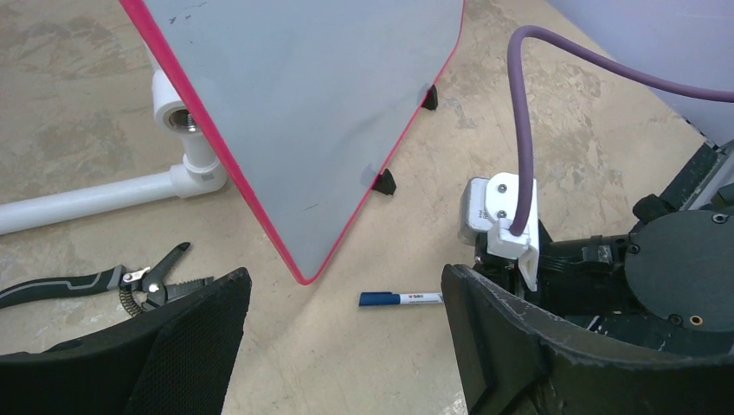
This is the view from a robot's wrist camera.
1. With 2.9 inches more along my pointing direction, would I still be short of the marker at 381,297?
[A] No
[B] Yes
B
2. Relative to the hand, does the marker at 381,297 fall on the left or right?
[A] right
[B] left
A
